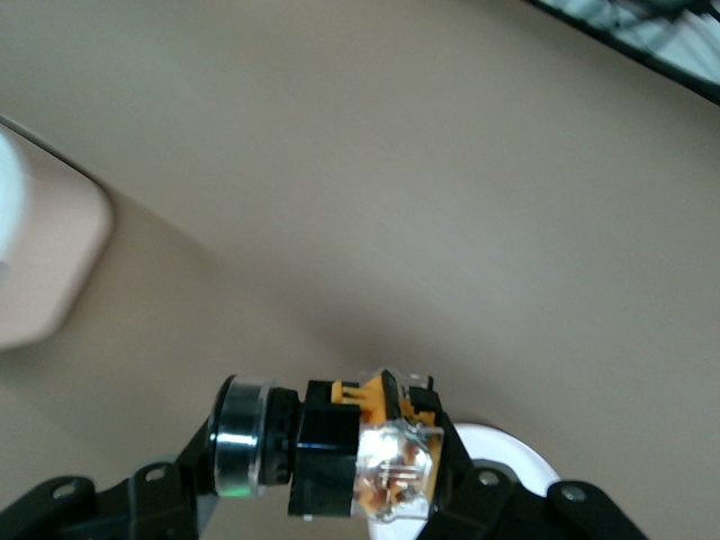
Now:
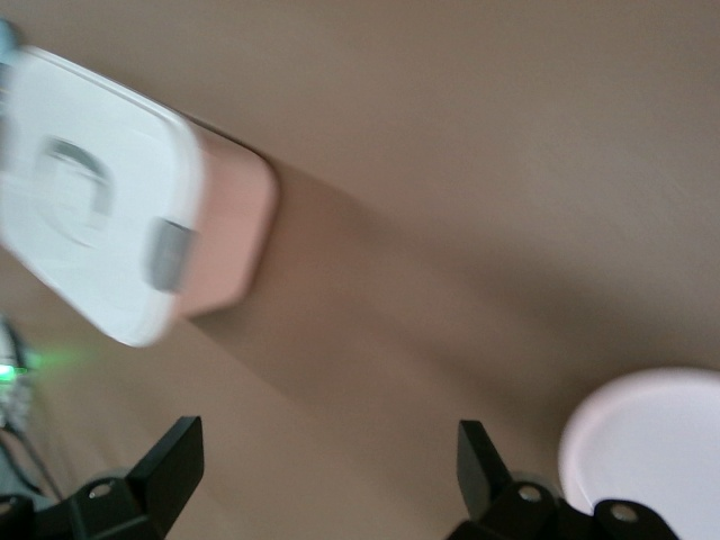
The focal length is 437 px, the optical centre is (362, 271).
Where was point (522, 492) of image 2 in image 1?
on the gripper
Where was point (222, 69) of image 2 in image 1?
[58, 77]
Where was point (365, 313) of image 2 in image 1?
[197, 358]
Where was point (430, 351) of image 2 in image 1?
hidden
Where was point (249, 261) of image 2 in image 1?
[66, 293]
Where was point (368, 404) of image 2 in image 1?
hidden
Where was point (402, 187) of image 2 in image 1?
[248, 238]
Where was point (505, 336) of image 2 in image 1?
hidden
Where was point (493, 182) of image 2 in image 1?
[332, 247]
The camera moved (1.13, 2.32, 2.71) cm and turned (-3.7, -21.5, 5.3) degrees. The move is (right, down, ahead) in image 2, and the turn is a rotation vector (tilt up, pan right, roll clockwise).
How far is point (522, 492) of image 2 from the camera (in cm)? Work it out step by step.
Same point in image 1: it moves with the camera, so can't triangulate
Estimated depth ~ 10.5 cm
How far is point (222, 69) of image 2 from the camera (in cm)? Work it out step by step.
Same point in image 1: (58, 77)
Lens distortion: small
Corrected for the turn = (58, 77) rotated by (3.7, 21.5, -5.3) degrees = (239, 96)
Shift in y = 96 - 69 = 27 px
Pixels from centre = 96 - 271 = -175 px
Depth = (focal length * move down - pixels from centre * move ahead) / shift = (437 * 2.32 - (-175) * 2.71) / 27 = (1013.84 - (-474.25)) / 27 = 1488.09 / 27 = 55.1 cm
